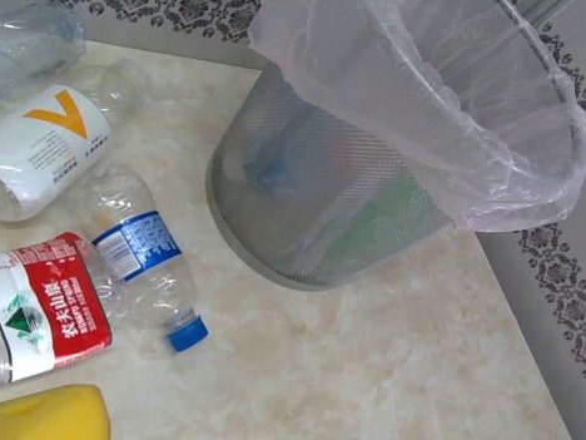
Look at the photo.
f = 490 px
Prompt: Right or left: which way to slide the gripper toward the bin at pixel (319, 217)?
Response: Left!

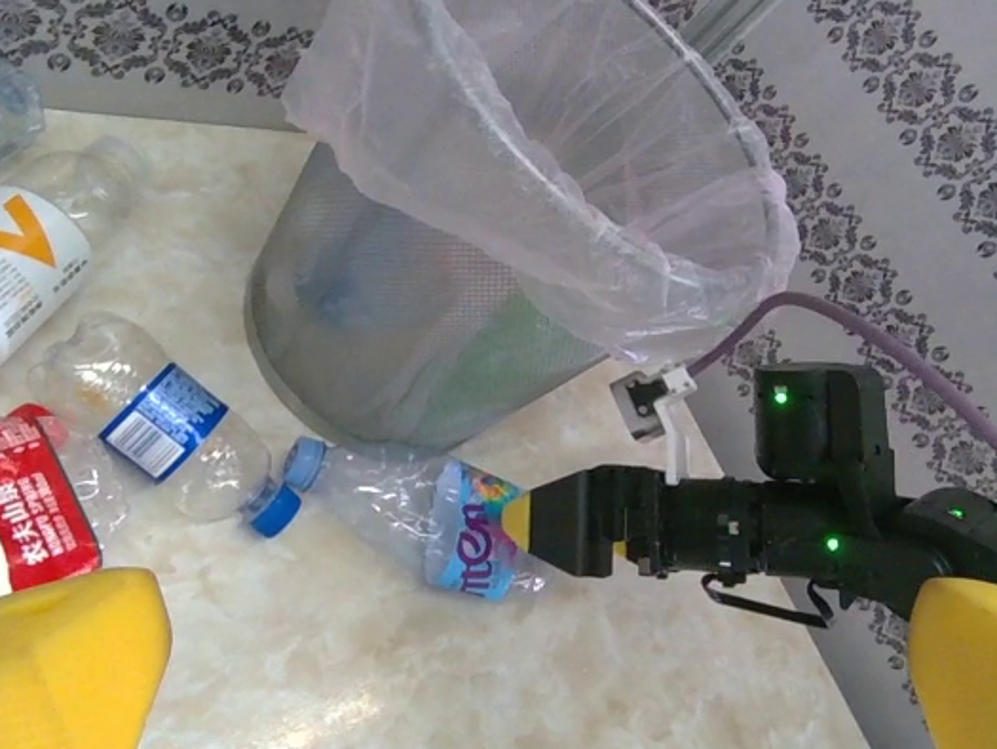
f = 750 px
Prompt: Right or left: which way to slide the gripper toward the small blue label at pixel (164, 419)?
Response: Left!

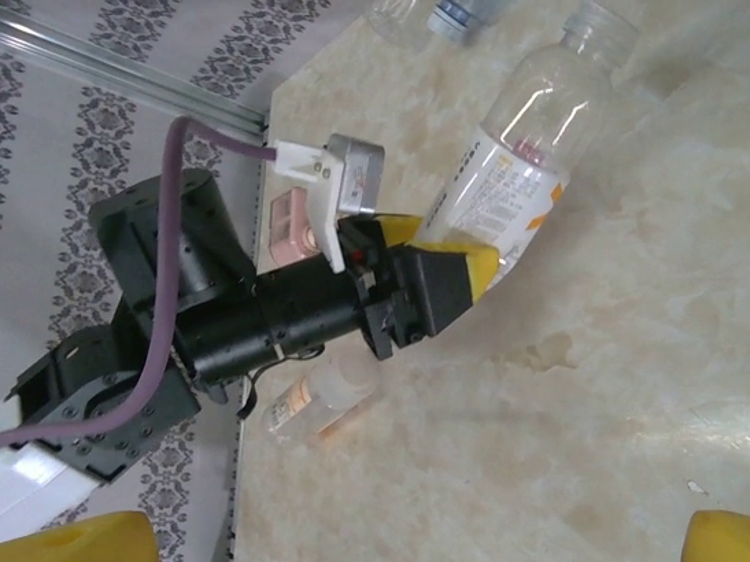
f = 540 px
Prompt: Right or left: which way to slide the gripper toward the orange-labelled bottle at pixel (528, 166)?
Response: Right!

